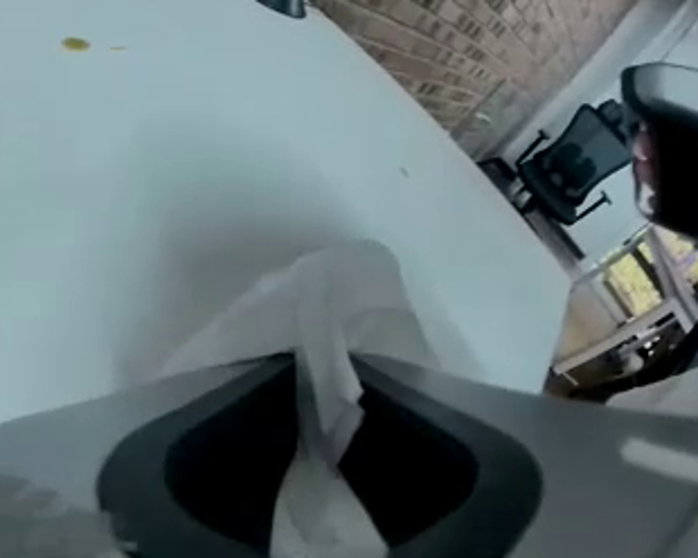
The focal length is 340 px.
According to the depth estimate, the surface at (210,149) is 0.158 m from the camera.
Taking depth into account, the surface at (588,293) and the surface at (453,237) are 3.016 m apart.
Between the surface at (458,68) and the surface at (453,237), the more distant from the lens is the surface at (458,68).
